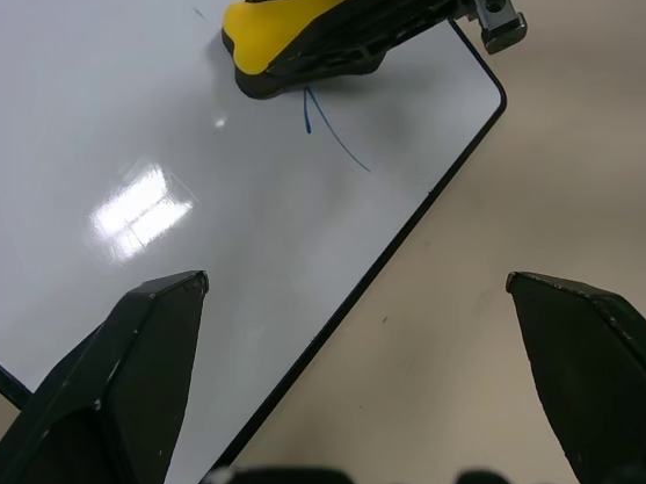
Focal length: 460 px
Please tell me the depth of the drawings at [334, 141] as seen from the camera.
Somewhere near 20.5 cm.
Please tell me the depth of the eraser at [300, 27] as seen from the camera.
Somewhere near 17.5 cm.
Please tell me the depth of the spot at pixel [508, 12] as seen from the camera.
Somewhere near 15.0 cm.
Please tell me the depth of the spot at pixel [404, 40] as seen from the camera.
Somewhere near 17.4 cm.
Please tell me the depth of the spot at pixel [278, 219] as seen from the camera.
Somewhere near 18.4 cm.
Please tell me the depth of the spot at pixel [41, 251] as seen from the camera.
Somewhere near 13.8 cm.
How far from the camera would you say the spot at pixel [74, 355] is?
Roughly 6.5 cm from the viewpoint.
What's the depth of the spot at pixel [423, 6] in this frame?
Roughly 16.2 cm.
